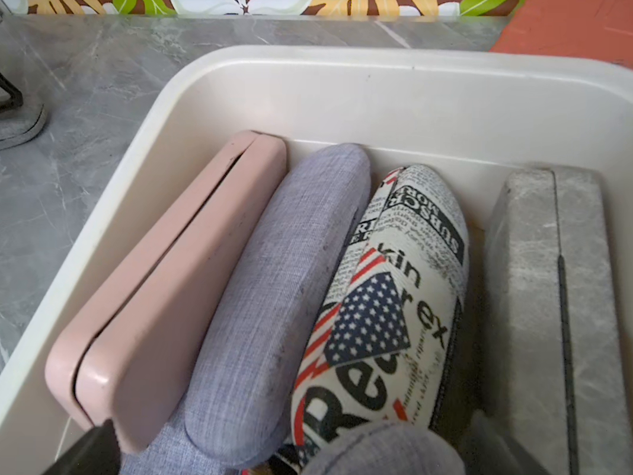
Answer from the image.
Along the gripper's pointing direction, the grey case at (552,354) lies ahead of the fingertips by 44mm.
In this image, the pink case at (122,379) sits on the gripper's left.
From the lens, the pink case at (122,379) is about 140mm away.
